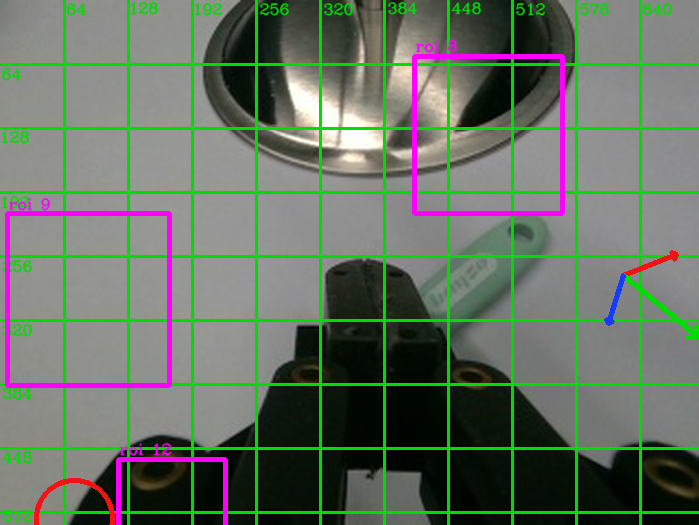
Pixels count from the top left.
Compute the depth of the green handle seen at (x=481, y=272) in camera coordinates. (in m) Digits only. 0.133
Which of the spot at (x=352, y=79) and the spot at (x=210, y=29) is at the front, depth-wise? spot at (x=352, y=79)
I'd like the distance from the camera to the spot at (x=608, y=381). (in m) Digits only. 0.120
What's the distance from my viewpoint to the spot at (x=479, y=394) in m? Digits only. 0.066
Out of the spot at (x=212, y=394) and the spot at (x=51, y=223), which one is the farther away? spot at (x=51, y=223)
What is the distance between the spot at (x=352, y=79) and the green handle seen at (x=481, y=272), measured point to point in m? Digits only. 0.094
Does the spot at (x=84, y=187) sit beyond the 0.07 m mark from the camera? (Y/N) Y
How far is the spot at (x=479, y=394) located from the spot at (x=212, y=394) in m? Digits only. 0.081
